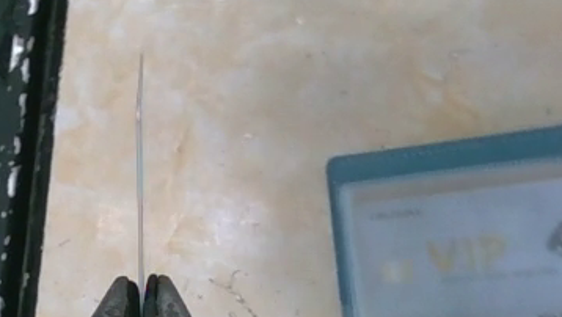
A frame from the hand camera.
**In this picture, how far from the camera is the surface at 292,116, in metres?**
0.295 metres

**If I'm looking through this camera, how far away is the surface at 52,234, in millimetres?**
304 millimetres

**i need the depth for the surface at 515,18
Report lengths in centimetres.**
28.8 centimetres

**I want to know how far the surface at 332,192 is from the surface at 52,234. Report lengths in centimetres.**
13.0 centimetres

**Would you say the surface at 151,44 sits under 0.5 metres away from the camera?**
Yes

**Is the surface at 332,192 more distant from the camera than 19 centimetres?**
Yes

